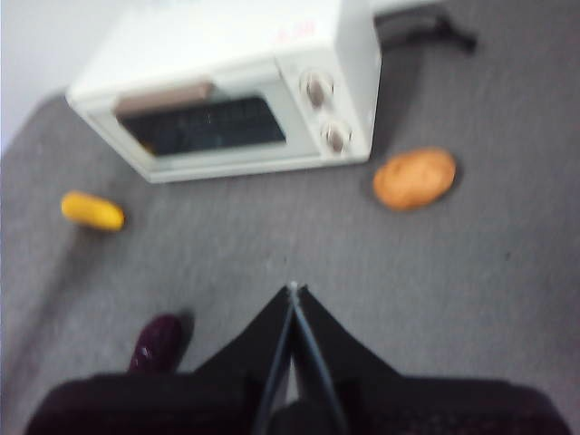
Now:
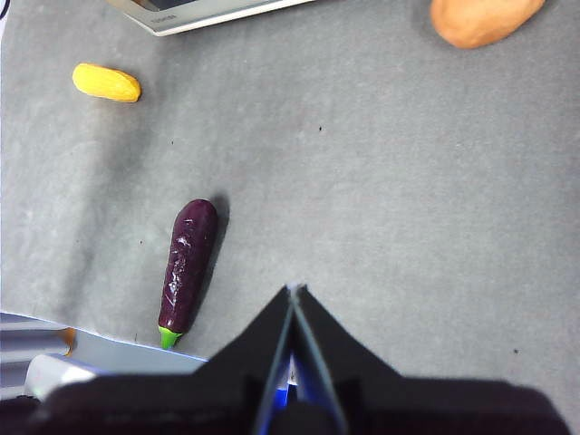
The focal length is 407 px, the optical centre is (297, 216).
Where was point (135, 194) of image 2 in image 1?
[98, 311]
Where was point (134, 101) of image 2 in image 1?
[116, 228]
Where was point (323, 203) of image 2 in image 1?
hidden
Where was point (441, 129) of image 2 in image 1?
[383, 265]
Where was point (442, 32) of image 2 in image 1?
[381, 197]
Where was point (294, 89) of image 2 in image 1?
[264, 228]
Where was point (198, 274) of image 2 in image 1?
hidden
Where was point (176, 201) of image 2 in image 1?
[140, 316]
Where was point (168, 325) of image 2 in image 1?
out of view
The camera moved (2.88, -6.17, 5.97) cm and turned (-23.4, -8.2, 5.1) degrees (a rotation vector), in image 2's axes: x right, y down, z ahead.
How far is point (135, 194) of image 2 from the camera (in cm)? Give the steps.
Same point in image 1: (98, 311)
Lens distortion: small
With the camera's turn undone = (98, 311) rotated by (23.4, 8.2, -5.1) degrees = (170, 155)
Shift in y = 155 - 194 = -39 px
Pixels from centre = 155 - 216 = -61 px
Depth = (focal length * move down - pixels from centre * move ahead) / shift = (407 * (-6.17) - (-61) * 5.97) / (-39) = (-2511.19 - (-364.17)) / (-39) = -2147.02 / (-39) = 55.1 cm
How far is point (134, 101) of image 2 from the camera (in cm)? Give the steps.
Same point in image 1: (116, 228)
Lens distortion: small
With the camera's turn undone = (116, 228) rotated by (23.4, 8.2, -5.1) degrees = (168, 72)
Shift in x = 168 - 134 = 34 px
Pixels from centre = 168 - 297 = -129 px
Depth = (focal length * move right - pixels from centre * move ahead) / shift = (407 * 2.88 - (-129) * 5.97) / 34 = (1172.16 - (-770.13)) / 34 = 1942.29 / 34 = 57.1 cm
